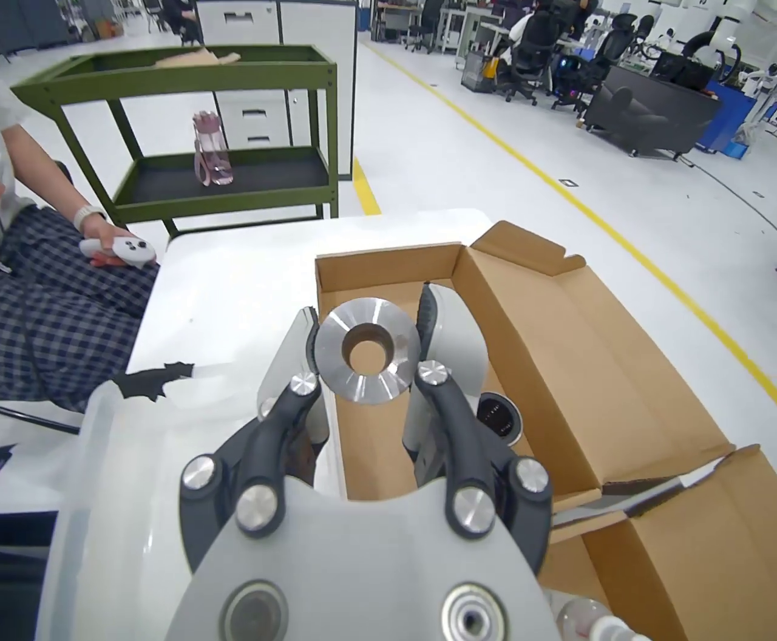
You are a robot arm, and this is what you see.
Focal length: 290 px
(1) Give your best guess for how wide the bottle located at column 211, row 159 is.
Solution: Approximately 9.9cm
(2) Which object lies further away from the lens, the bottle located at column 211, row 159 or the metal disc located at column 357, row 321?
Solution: The bottle
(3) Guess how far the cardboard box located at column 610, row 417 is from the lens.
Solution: Approximately 28.7cm
